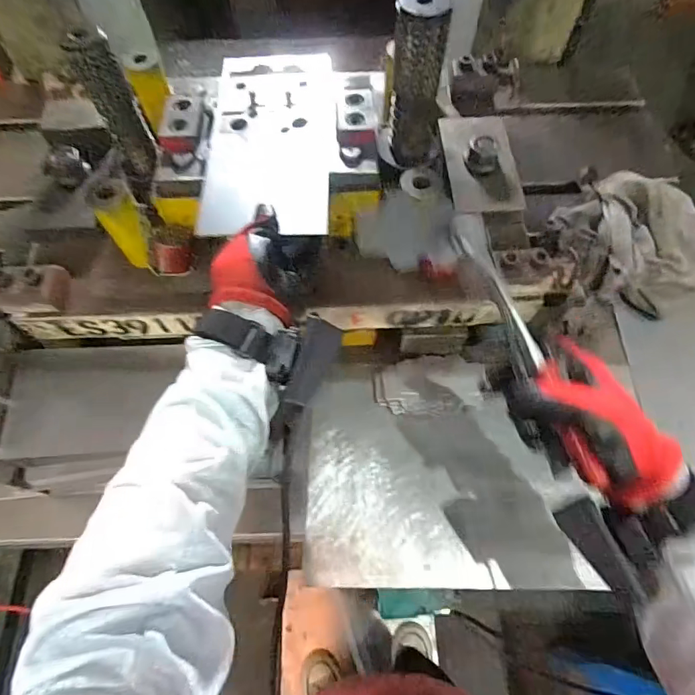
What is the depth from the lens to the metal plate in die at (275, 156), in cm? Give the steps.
Edge pixels: (282, 55), (283, 233)
Actual span across the view ≈ 18.6 cm
Span in pixels = √((283 − 282)² + (233 − 55)²) = 178 px
Focal length ≈ 460 px
Distance = focal length × actual span ÷ span in pixels = 460 × 18.6 ÷ 178 = 48.1 cm
